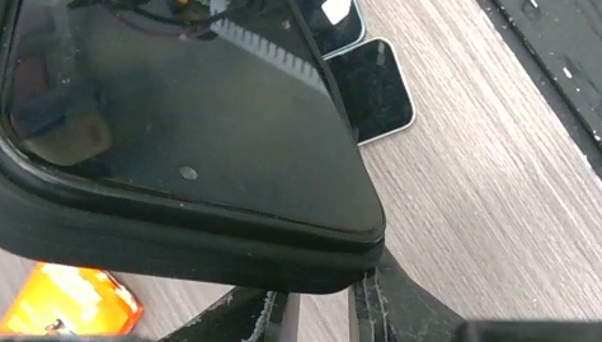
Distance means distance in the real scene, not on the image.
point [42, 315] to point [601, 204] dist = 18.4 inches
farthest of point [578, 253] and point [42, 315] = Point [42, 315]
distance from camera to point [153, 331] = 19.2 inches
